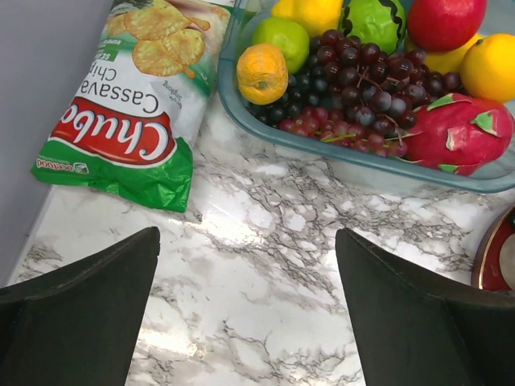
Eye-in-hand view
The chips bag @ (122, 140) is on the left or the right of the end effector? Tell me briefly.
=> Left, I think.
What is the remaining forward travel for the fingers to reach the chips bag? Tell me briefly.
=> 15.8 centimetres ahead.
